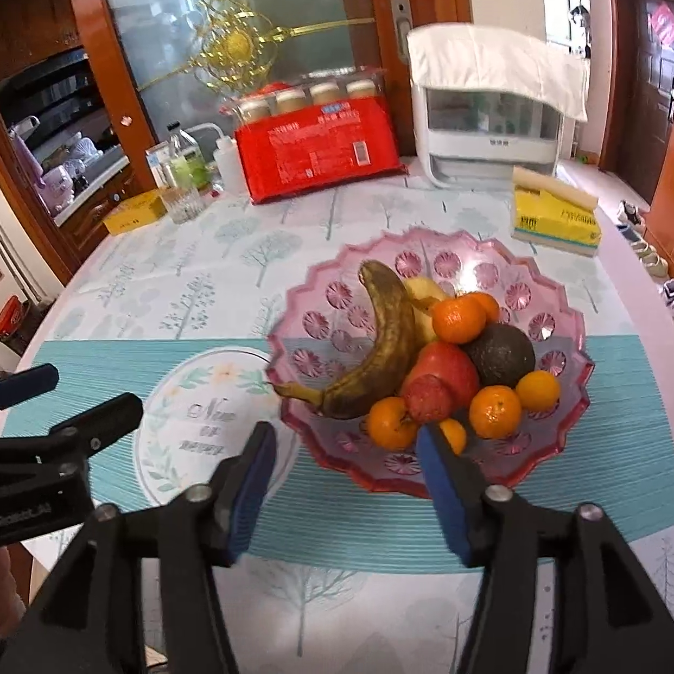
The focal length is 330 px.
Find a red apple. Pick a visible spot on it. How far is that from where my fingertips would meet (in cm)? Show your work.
Where the fingertips would meet: at (349, 433), depth ~ 12.9 cm
Red apple: at (440, 358), depth ~ 24.4 cm
Forward = object depth - fingertip depth = 24.4 - 12.9 = 11.5 cm
Right of the fingertips ~ 7.0 cm
Down from the fingertips ~ -2.4 cm
Total distance = sqrt(forward**2 + right**2 + down**2) = sqrt(11.5**2 + 7.0**2 + (-2.4)**2) = 13.7 cm
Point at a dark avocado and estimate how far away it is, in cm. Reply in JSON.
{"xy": [501, 354], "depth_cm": 24.1}
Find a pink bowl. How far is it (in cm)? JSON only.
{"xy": [323, 334], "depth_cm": 31.2}
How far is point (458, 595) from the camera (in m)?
0.186
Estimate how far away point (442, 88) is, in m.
0.352
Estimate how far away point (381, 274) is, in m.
0.265
